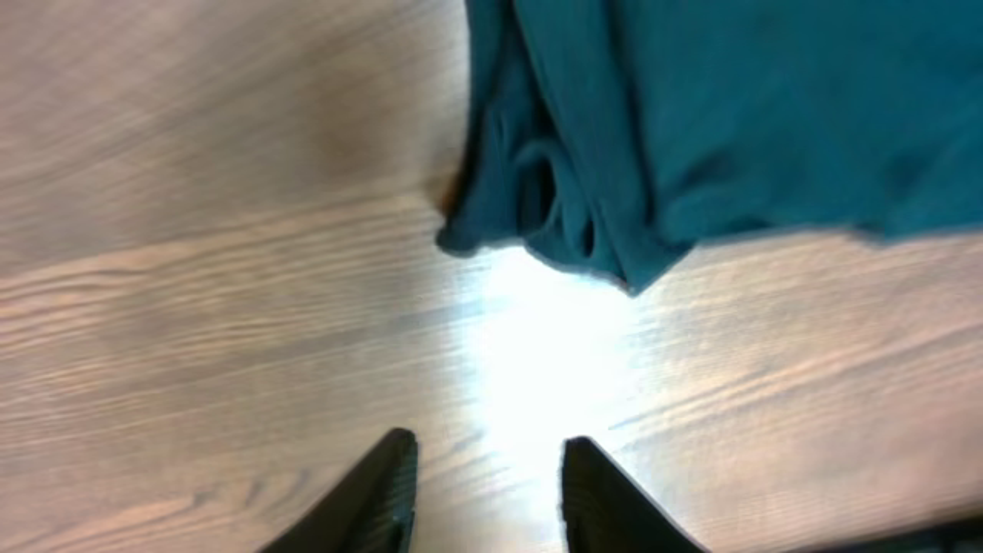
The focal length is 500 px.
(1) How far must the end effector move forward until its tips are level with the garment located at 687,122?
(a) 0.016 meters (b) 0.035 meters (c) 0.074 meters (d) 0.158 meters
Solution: d
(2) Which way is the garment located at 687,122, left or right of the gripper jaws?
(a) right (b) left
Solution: a
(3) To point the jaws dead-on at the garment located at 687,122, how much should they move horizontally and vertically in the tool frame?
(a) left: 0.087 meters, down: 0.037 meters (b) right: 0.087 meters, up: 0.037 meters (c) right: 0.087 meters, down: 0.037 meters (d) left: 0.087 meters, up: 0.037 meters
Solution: b
